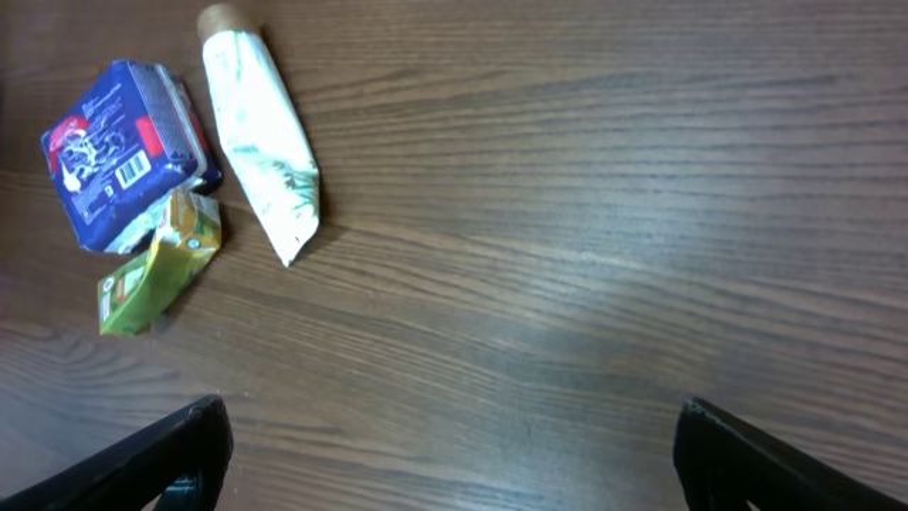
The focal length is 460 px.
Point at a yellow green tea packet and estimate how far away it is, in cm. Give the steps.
Location: (136, 291)
Endpoints: (103, 334), (212, 199)
Apparent size = √((212 − 103)² + (334 − 199)²) = 174 px
True size ≈ 14.5 cm
Distance = focal length × true size ÷ apparent size = 460 × 14.5 ÷ 174 = 38.3 cm
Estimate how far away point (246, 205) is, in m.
0.40
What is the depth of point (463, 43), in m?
0.34
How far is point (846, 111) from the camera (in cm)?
25.5
